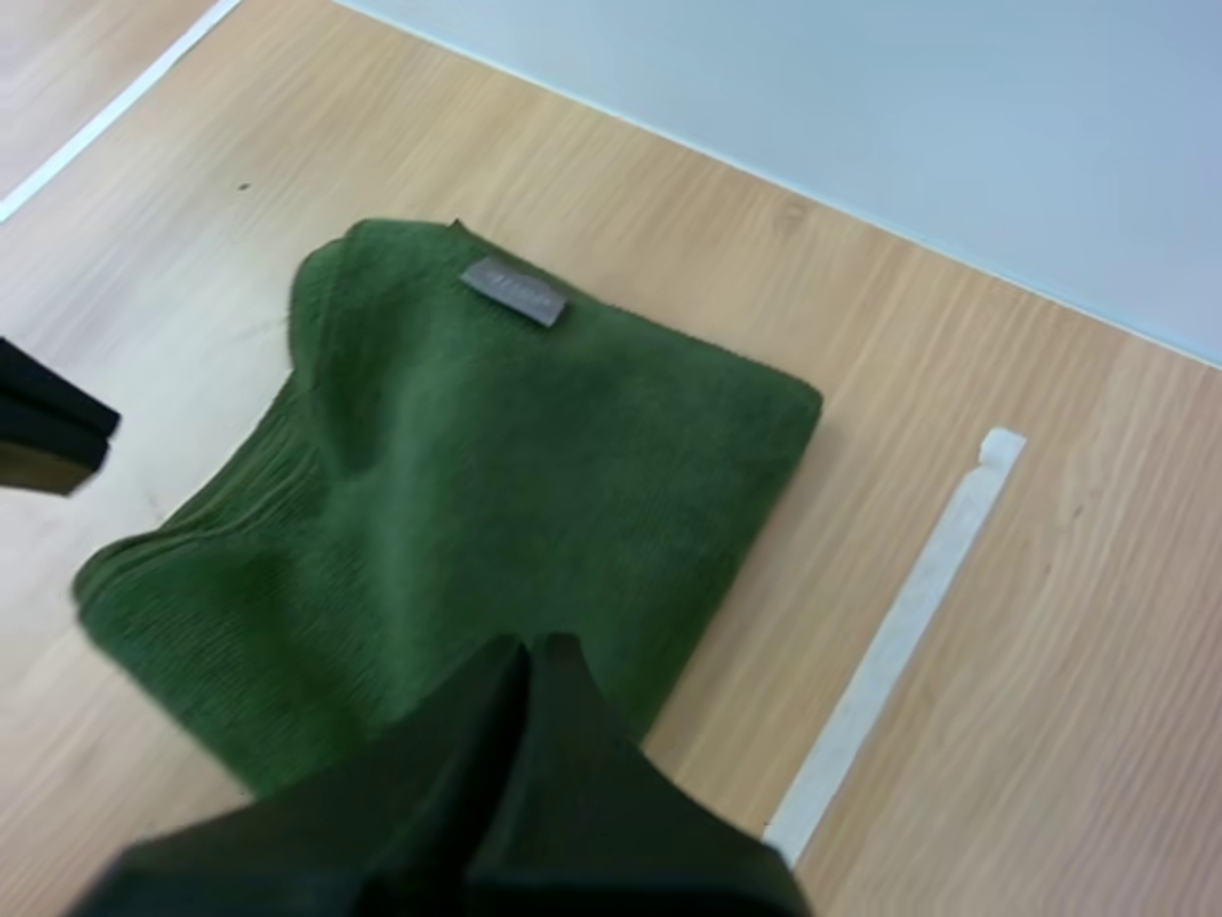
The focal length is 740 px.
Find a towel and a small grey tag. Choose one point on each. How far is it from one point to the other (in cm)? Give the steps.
Towel: at (468, 469), depth ≈ 23.8 cm
Small grey tag: at (520, 291), depth ≈ 24.7 cm
Offset in the image plane ≈ 6.1 cm
Depth offset = 24.7 - 23.8 = 0.9 cm
Straight-line distance = √(offset in the image plane² + depth offset²) = √(6.1² + 0.9²) = 6.2 cm
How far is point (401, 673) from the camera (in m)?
0.216
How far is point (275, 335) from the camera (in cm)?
31.3
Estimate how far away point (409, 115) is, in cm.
35.1
